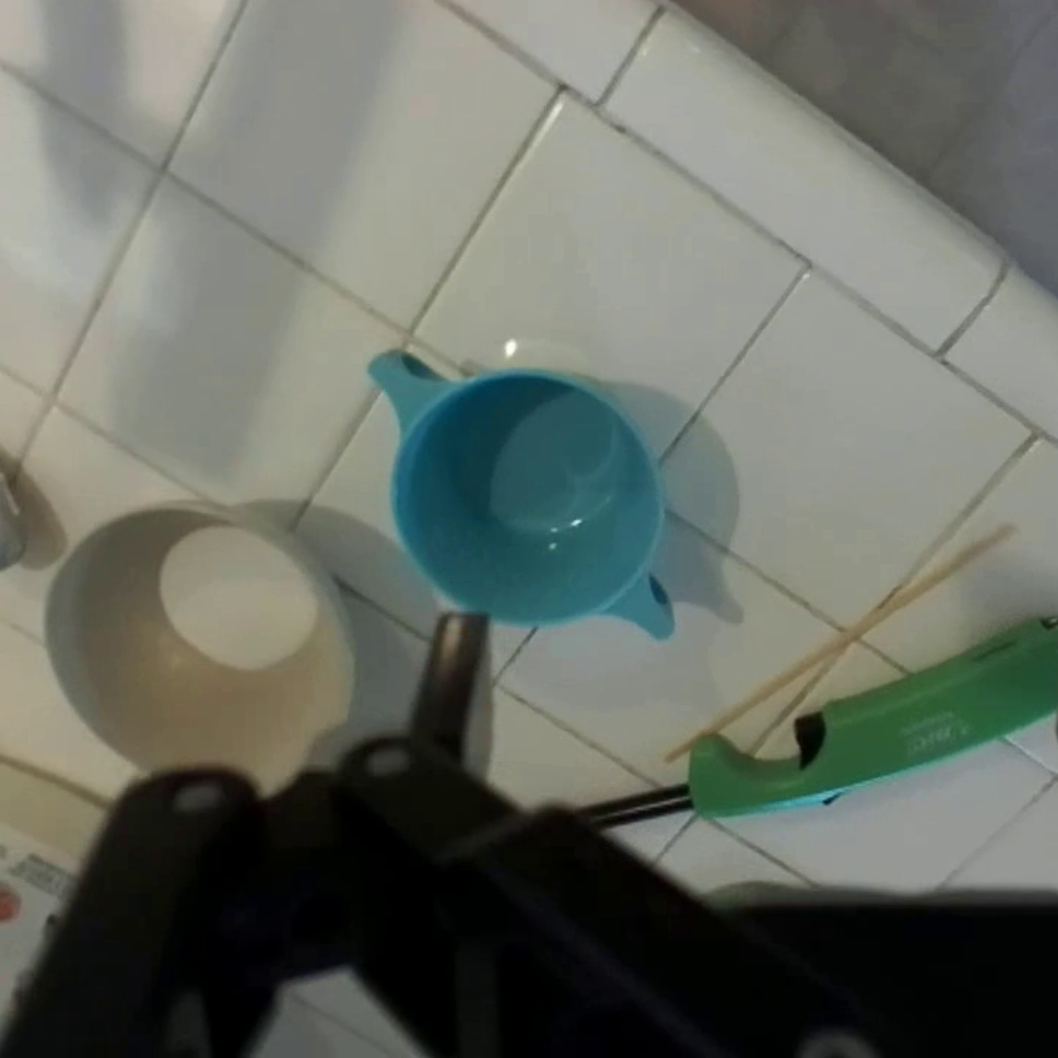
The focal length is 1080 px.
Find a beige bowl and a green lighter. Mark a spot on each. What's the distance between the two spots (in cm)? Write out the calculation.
Beige bowl: at (200, 632), depth: about 48.2 cm
Green lighter: at (927, 720), depth: about 44.3 cm
Difference across the image: about 31.4 cm
Depth difference = 48.2 - 44.3 = 3.9 cm
Straight-line distance = sqrt(difference across the image^2 + depth difference^2) = sqrt(31.4^2 + 3.9^2) = 31.6 cm
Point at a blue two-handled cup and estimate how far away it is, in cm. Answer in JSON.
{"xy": [532, 500], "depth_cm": 44.2}
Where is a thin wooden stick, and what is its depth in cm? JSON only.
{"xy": [851, 635], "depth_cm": 45.6}
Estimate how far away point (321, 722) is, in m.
0.468
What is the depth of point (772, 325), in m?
0.412
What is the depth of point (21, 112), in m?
0.409
